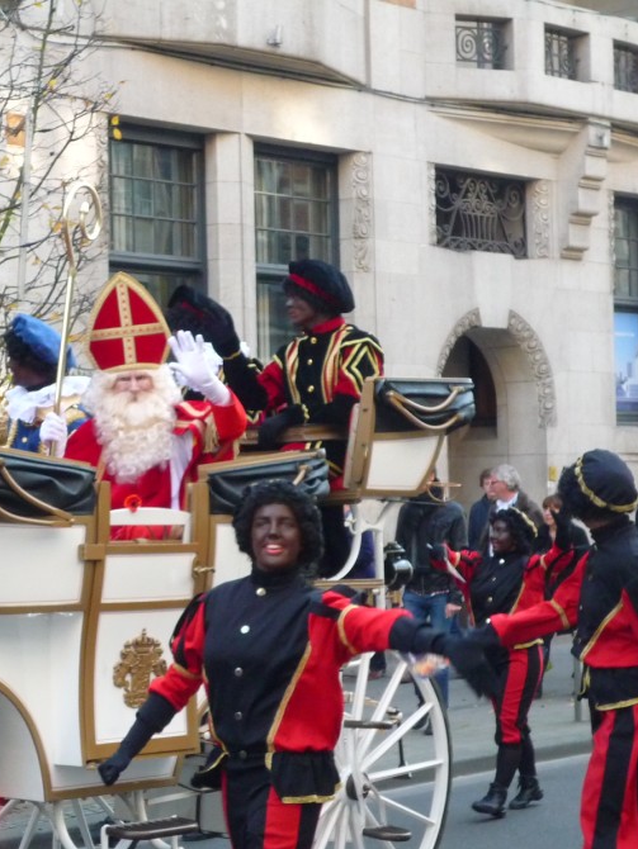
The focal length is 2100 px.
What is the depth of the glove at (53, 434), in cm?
750.0
